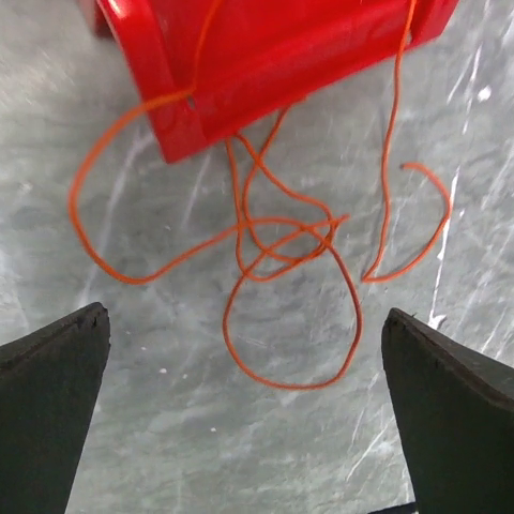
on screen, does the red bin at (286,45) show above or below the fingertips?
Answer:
In the picture, the red bin at (286,45) is above the fingertips.
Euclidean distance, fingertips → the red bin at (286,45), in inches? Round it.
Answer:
3 inches away.
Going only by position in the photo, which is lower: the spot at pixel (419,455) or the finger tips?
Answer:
The spot at pixel (419,455) is lower in the photo.
